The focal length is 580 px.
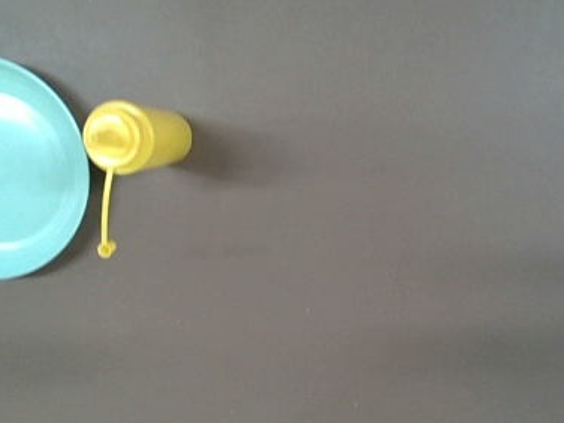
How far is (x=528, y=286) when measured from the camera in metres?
0.526

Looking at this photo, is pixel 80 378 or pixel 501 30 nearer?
pixel 501 30

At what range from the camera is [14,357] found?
0.568m

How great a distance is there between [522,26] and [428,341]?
28.9cm

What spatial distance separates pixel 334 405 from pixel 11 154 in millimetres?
384

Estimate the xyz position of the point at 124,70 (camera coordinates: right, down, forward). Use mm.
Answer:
(-139, -123, 520)

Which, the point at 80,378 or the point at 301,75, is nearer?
the point at 301,75

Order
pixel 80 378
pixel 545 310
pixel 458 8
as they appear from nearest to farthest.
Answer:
1. pixel 458 8
2. pixel 545 310
3. pixel 80 378

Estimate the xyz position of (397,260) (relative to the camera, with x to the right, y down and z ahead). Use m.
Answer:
(0.106, 0.046, 0.529)

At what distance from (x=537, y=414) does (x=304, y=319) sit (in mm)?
245

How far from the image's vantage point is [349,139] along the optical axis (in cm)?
51.6

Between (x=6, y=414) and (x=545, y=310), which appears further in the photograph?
(x=6, y=414)

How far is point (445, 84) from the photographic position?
19.90 inches

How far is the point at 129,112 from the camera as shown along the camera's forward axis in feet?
1.264

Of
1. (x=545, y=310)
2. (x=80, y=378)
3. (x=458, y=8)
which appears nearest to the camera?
(x=458, y=8)

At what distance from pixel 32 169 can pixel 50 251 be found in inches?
3.04

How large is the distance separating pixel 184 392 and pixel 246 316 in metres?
0.102

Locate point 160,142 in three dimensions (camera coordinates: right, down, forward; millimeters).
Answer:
(-86, -48, 416)

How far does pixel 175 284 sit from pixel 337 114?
8.52 inches

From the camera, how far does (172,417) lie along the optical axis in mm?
567

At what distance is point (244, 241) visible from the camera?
0.534 m

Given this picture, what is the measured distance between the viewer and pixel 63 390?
1.870ft

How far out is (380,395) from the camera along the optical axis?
55.0cm
